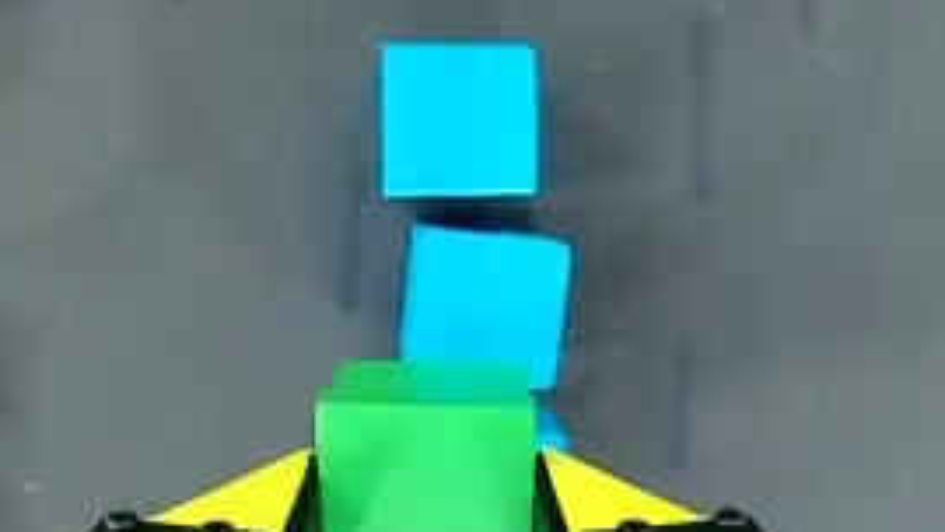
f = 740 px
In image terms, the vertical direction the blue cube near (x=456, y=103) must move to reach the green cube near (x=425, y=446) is down.
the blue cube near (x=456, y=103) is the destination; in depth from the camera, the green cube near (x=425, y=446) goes farther
